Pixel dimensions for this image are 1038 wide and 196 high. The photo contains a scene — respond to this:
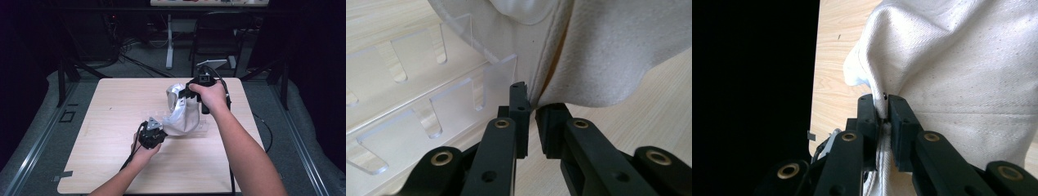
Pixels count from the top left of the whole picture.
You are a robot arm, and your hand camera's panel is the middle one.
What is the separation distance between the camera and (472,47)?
18.5 cm

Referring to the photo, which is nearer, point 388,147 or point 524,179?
point 388,147

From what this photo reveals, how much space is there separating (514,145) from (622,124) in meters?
0.17

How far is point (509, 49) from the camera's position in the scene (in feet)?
0.45

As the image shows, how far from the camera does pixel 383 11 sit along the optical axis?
9.97 inches

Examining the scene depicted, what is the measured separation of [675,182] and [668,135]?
0.583ft

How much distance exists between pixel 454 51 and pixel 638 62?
0.15 meters

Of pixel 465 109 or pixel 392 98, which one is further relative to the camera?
pixel 392 98

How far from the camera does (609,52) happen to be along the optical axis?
7.4 centimetres

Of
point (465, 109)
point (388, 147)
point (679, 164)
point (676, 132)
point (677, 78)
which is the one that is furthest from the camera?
point (677, 78)

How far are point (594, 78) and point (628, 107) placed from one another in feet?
0.50

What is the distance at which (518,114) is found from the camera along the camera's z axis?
84 mm

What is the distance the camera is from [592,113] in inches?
7.54

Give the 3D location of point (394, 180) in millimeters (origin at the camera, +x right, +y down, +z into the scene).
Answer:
(-98, 65, 138)

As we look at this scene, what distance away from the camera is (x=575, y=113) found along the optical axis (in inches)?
7.45

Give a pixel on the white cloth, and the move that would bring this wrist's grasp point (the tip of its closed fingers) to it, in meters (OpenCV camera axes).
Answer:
[610, 49], offset (0.028, -0.022, -0.038)

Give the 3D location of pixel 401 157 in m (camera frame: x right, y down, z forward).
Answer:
(-0.083, 0.041, 0.123)

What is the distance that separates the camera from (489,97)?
0.491 feet

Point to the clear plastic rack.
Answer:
[419,94]
